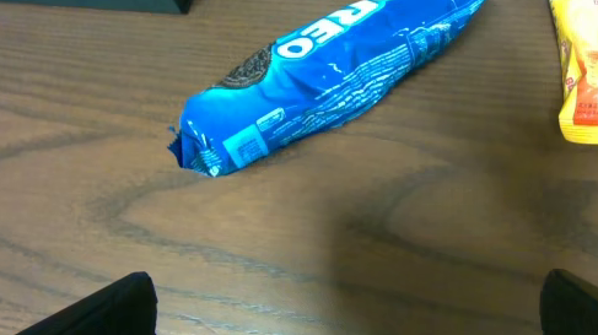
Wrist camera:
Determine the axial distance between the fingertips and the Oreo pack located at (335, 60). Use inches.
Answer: ~4.9 in
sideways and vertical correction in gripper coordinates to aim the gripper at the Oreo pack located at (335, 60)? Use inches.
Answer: left: 0.2 in / up: 1.3 in
